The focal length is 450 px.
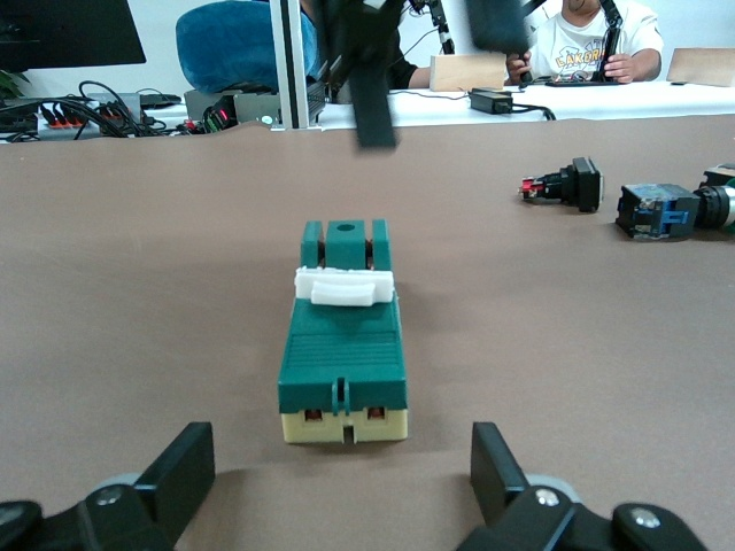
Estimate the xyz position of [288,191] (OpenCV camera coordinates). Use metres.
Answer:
(-0.078, -0.085, 0.424)

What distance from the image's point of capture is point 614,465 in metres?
0.15

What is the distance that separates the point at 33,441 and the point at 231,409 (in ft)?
0.23

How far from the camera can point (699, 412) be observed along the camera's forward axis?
165 millimetres

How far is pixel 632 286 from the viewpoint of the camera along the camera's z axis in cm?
25.1

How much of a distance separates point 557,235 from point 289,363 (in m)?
0.24

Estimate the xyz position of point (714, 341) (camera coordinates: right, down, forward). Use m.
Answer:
(0.159, 0.028, 0.204)

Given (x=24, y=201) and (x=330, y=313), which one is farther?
(x=24, y=201)

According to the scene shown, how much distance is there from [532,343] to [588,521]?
109mm

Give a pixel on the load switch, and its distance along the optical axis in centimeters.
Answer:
[342,346], 16.0 centimeters

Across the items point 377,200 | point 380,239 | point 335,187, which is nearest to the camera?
point 380,239

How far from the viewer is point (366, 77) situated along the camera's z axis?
23.5cm

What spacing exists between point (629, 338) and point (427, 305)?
3.83 inches

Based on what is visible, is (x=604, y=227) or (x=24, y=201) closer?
(x=604, y=227)

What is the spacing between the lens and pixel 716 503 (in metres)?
0.13

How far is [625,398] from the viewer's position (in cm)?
17.3

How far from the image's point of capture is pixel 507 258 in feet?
0.94

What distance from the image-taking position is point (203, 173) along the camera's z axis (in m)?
0.49
